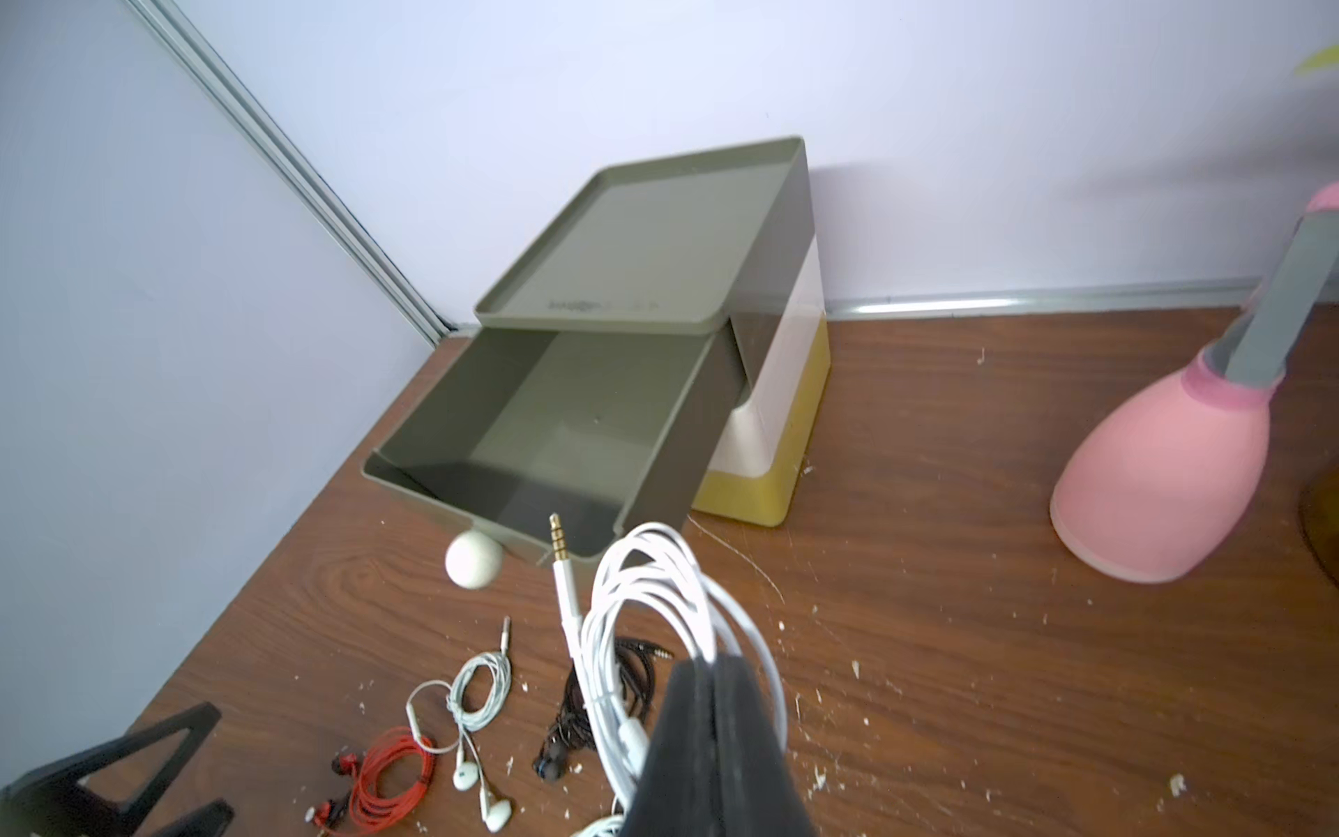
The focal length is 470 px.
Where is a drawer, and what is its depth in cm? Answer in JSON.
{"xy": [653, 462], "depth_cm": 22.0}
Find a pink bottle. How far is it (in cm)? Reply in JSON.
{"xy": [1160, 470], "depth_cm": 25.2}
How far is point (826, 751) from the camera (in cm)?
30.3
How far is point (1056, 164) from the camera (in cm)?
38.8
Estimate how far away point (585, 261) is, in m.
0.343
